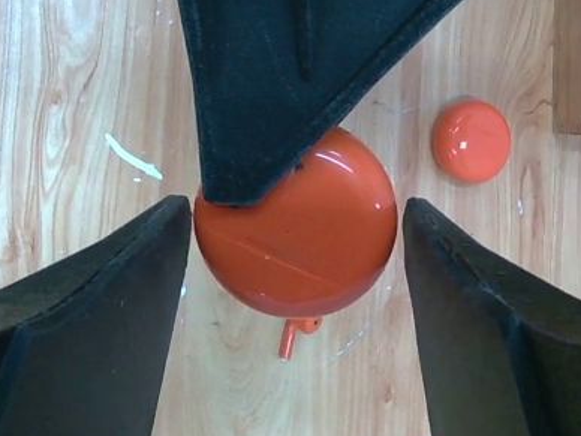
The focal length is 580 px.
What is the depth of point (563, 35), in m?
0.38
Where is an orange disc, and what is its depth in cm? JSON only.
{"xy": [303, 252], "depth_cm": 13.5}
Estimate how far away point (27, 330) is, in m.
0.07
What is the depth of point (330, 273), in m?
0.14
